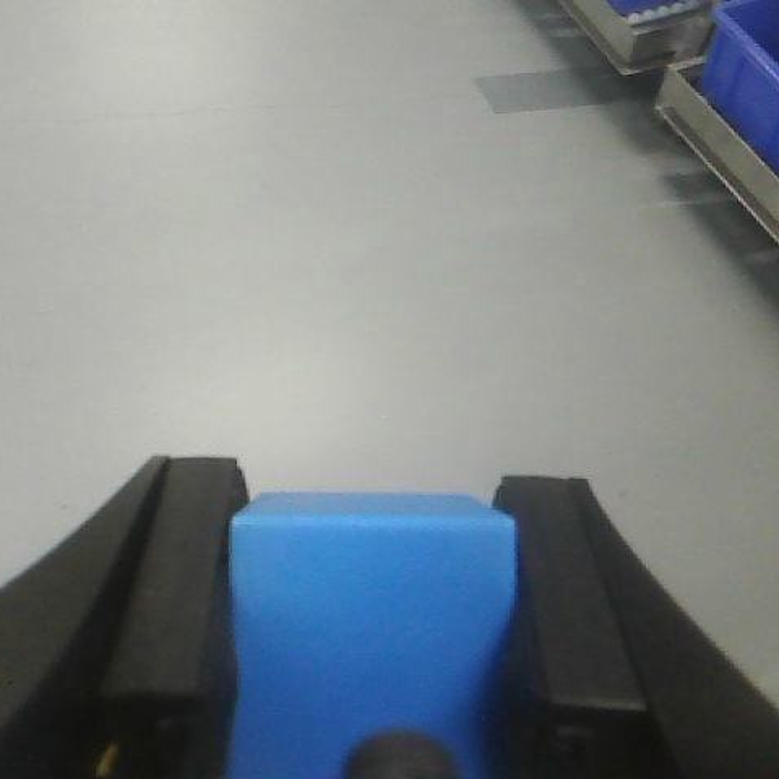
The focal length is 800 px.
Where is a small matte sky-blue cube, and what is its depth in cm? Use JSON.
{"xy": [375, 624], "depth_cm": 9.9}
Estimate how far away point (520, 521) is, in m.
0.10
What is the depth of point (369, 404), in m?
1.27
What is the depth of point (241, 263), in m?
1.43
